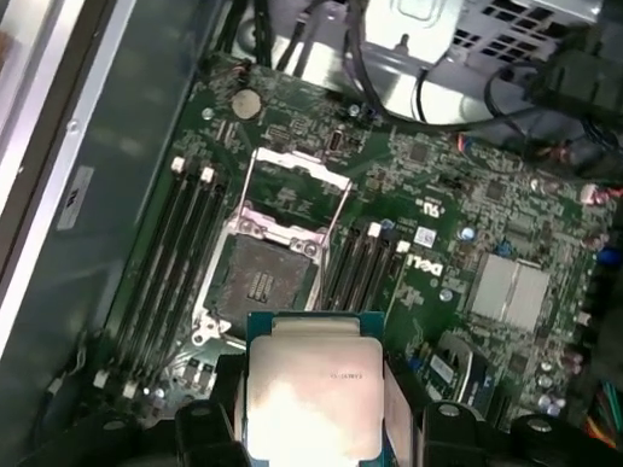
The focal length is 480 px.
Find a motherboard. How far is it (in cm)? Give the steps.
Position in the image: (293, 202)
Opposite edges: (142, 221), (566, 347)
Span in the image = √((566 - 142)² + (347 - 221)²) = 442 px
Actual span ≈ 30.0 cm
Depth = focal length × actual span / span in the image = 480 × 30.0 / 442 = 32.6 cm
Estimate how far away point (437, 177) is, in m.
0.330
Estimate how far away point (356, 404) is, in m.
0.149
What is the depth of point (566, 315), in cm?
32.4
